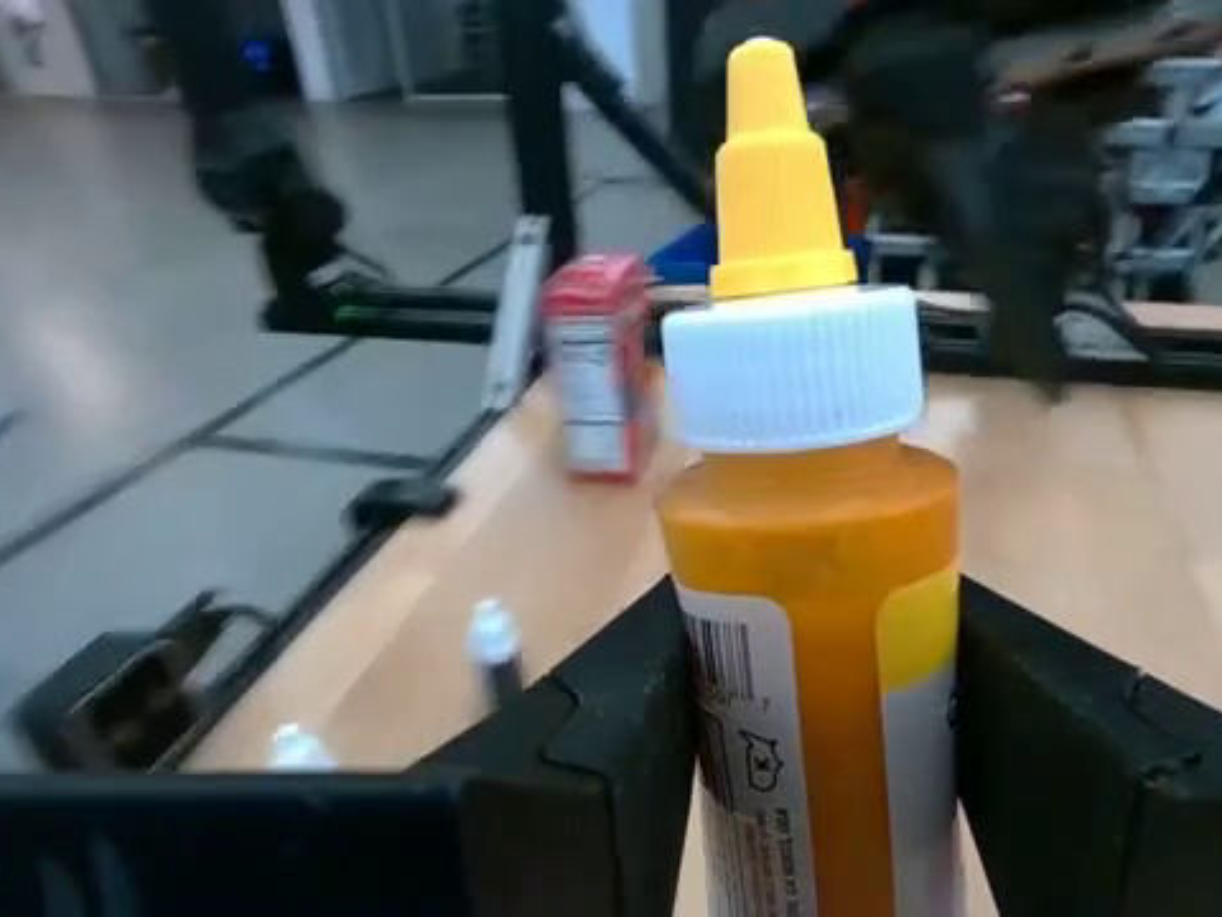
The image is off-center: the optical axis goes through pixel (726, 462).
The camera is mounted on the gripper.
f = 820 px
(1) where is the yellow squeeze bottle relative to the camera? answer as x, y, z in centimeters, using x right, y down, z forward.
Solution: [0.8, 0.5, 7.7]
